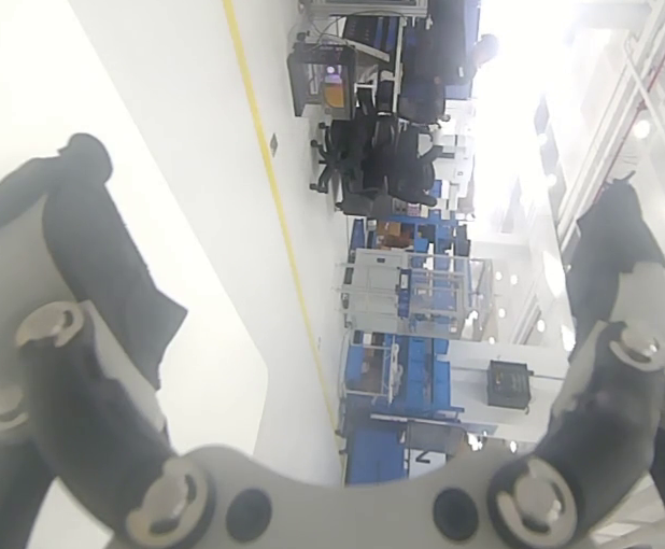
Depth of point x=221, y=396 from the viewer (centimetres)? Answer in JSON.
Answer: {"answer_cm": 75.4}
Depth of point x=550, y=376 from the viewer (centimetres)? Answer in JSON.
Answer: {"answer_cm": 628.0}
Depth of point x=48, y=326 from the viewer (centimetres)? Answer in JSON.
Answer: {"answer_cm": 8.4}
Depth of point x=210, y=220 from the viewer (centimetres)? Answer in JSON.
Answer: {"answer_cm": 231.5}
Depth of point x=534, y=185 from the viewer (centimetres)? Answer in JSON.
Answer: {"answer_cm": 657.5}
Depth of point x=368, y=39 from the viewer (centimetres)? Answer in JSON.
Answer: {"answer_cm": 326.9}
